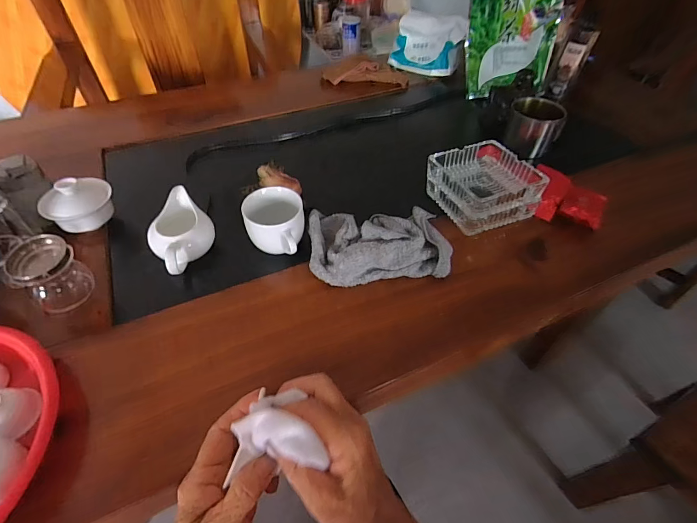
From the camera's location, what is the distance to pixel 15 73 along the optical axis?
1.309 meters

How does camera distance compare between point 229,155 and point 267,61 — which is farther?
point 267,61

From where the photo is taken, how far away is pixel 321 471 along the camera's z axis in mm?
246

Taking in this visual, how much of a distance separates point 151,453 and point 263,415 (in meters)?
0.162

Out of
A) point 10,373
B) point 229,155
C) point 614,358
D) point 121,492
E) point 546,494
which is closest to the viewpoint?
point 121,492

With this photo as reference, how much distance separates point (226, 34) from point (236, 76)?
151 millimetres

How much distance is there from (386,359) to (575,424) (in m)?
0.957

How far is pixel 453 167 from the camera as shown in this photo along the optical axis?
0.542 metres

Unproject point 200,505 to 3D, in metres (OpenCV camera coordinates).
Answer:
(-0.101, 0.167, 0.249)

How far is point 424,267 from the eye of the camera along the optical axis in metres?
0.460

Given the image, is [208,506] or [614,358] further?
[614,358]

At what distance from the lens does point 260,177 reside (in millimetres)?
553

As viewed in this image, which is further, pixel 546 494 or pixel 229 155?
pixel 546 494

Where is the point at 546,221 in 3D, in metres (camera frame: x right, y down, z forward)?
(0.288, -0.058, 0.530)

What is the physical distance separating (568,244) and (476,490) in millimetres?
868

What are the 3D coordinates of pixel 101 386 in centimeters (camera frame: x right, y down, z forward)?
(-26.1, 13.2, 38.6)

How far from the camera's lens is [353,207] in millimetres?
583

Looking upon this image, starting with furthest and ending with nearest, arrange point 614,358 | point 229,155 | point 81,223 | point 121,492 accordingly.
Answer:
1. point 614,358
2. point 229,155
3. point 81,223
4. point 121,492

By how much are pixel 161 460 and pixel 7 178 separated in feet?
1.363

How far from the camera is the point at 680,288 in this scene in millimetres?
1199

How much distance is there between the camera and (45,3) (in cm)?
112.7

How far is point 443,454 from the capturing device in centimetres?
109.4

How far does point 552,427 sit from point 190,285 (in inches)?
43.95
